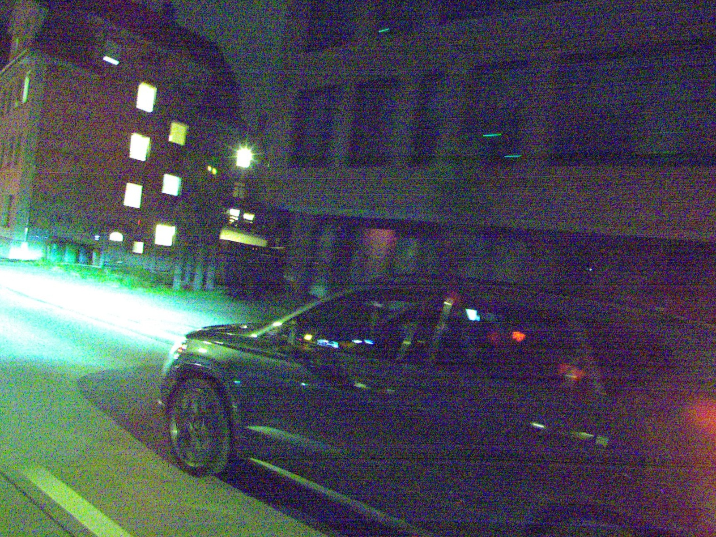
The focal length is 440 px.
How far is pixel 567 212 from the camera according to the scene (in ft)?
36.4

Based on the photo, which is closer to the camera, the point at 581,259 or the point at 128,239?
the point at 581,259

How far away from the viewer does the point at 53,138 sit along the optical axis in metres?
23.6

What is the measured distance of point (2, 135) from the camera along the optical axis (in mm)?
27330

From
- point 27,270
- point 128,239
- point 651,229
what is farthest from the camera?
point 128,239

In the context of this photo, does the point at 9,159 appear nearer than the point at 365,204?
No

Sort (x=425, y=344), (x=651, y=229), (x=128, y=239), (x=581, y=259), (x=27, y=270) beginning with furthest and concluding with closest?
(x=128, y=239) → (x=27, y=270) → (x=581, y=259) → (x=651, y=229) → (x=425, y=344)

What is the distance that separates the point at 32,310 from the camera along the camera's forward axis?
9.39m

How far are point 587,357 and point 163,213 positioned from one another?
2921cm

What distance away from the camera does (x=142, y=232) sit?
2720 centimetres

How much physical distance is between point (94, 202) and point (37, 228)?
117 inches

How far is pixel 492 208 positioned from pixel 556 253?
184 inches

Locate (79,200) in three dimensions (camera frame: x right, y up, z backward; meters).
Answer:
(-15.05, 3.55, -24.70)

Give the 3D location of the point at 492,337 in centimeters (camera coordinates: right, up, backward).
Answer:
(74, -36, -238)

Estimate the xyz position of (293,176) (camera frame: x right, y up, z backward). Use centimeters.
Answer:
(-238, 329, -1674)

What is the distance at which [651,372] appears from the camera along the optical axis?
1.92 metres

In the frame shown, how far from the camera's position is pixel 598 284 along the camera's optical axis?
40.8 feet

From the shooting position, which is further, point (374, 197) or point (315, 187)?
point (315, 187)

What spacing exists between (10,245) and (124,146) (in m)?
7.60

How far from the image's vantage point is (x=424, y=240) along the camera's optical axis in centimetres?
1563

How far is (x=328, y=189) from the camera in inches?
617

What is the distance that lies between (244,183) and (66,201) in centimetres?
2219

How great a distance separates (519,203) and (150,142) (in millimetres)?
23298
